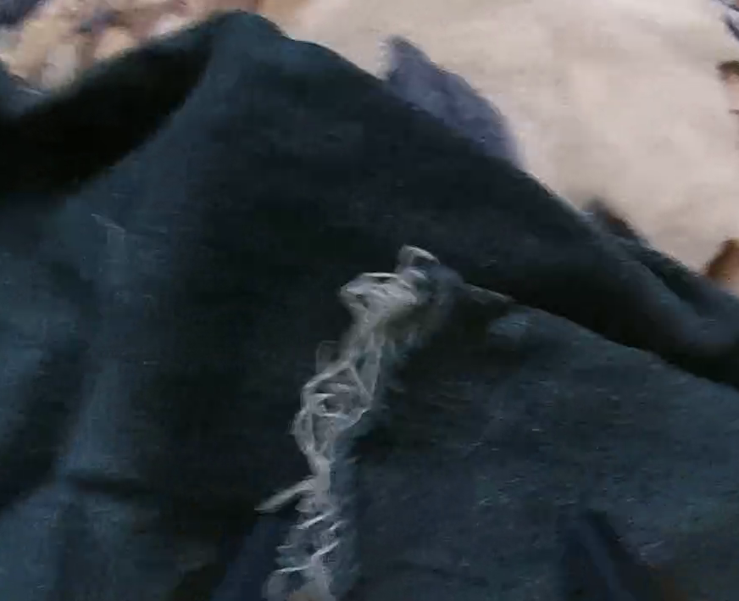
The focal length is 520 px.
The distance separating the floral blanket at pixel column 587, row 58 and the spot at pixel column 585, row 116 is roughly 2.2 centimetres.
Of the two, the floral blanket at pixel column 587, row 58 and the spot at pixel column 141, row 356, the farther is the floral blanket at pixel column 587, row 58.
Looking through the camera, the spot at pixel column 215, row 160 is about 9.2 centimetres away.
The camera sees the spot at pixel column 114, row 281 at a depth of 9.2 centimetres.
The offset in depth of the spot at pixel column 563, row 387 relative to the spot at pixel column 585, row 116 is -3.4 centimetres.
